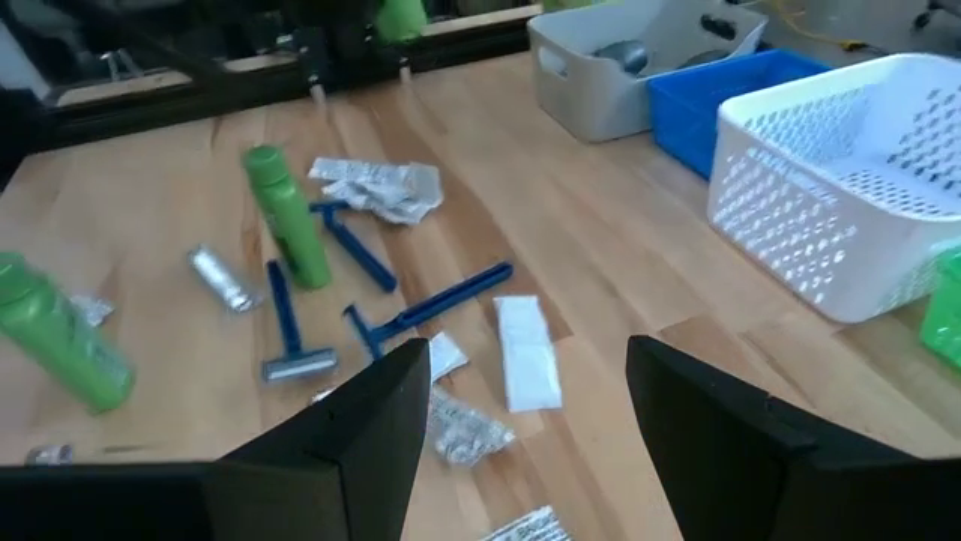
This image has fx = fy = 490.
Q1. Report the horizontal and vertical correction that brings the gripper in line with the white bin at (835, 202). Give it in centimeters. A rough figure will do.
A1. right: 17 / up: 0

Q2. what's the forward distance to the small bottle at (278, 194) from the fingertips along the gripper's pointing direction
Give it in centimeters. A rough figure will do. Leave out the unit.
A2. 19

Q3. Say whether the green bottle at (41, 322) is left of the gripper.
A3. Yes

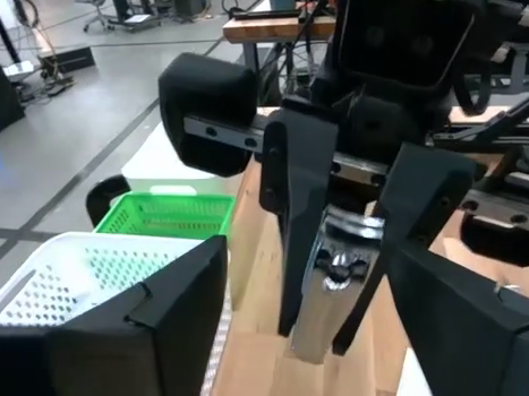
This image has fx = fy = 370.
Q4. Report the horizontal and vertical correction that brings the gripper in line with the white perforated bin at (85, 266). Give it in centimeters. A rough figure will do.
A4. left: 21 / down: 15

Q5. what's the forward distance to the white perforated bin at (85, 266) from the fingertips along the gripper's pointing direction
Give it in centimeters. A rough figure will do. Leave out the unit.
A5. 24

